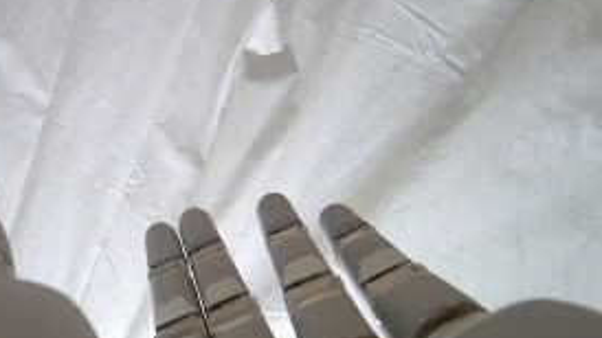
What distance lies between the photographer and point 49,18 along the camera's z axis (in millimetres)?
769

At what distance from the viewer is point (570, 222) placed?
0.698m

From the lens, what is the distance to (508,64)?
691mm

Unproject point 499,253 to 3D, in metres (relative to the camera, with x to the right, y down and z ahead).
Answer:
(0.232, 0.104, 0.708)

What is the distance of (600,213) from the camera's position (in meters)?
0.693

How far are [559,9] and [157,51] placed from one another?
475mm

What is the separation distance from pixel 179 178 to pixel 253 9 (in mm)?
241

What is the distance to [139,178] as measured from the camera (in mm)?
781

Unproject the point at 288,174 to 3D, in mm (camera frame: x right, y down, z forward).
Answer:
(-21, 8, 726)

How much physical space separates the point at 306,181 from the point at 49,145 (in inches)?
17.34

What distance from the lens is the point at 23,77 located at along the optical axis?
2.607 feet

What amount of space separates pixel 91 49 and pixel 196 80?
178 mm

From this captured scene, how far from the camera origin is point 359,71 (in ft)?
2.339

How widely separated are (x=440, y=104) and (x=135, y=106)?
0.416 meters

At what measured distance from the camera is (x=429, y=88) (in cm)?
71.1

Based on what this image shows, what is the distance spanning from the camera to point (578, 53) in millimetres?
675

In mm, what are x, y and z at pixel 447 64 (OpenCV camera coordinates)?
(159, -107, 708)

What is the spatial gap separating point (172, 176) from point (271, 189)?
166 mm
